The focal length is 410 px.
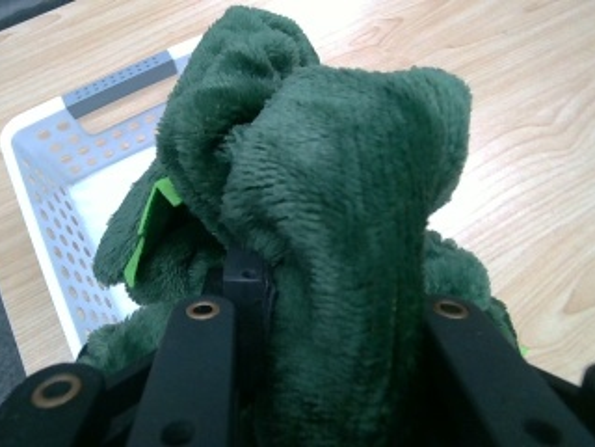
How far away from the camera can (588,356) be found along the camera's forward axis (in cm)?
29.1

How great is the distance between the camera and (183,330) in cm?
6.6

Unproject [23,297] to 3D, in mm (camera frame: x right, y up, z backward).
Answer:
(-204, -55, -282)

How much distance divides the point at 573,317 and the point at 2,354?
3.296 ft

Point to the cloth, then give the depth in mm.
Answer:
(333, 187), 67 mm

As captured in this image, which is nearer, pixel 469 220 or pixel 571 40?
pixel 469 220

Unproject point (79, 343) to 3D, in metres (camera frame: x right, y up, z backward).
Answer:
(-0.116, -0.063, -0.203)

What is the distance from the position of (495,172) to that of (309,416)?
1.050 feet

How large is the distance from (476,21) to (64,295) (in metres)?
0.42

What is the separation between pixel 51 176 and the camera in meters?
0.28

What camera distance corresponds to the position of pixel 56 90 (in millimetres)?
347

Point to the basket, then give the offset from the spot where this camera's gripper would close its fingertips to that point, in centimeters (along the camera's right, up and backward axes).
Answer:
[43,159], offset (-18.2, 5.4, -16.0)

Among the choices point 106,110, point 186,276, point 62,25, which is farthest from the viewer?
point 62,25

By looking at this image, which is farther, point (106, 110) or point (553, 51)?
point (553, 51)

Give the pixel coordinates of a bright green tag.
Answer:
(147, 224)

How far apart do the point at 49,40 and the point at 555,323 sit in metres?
0.49

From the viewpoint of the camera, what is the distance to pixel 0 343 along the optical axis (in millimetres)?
824

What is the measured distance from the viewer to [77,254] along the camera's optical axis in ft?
0.86

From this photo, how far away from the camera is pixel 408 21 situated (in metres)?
0.39

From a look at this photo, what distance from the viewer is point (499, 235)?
31.9cm
